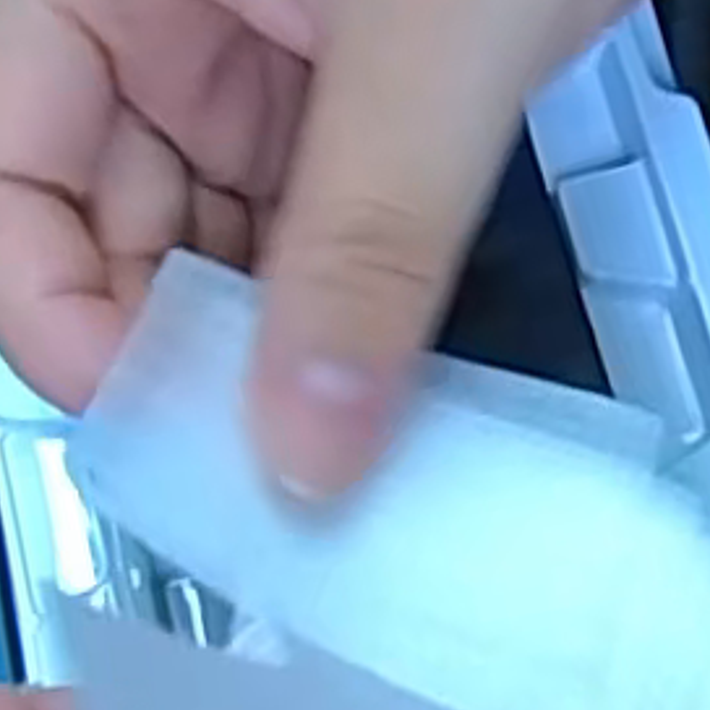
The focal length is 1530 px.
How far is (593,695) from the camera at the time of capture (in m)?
0.17

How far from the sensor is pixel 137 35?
0.18m

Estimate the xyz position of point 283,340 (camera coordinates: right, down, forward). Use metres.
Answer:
(-0.008, -0.002, 0.171)

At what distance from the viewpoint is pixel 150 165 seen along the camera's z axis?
0.20 metres

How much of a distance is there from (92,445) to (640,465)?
0.07 meters

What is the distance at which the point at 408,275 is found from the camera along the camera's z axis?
171 mm

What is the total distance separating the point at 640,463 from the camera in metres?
0.18

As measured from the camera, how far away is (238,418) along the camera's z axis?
17.7cm

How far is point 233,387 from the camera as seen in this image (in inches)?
7.06

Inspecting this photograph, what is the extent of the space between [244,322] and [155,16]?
1.51 inches

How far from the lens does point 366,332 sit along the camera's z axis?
171 mm

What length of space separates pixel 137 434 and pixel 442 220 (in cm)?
4.1

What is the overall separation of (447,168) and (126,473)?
48 millimetres

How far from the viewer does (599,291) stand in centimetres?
26.8

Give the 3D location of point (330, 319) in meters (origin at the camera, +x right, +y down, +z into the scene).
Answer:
(-0.003, -0.004, 0.171)

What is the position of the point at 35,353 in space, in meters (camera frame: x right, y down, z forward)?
(-0.037, 0.000, 0.178)

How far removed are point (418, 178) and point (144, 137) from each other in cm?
4.7

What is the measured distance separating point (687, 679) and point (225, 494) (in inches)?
2.17
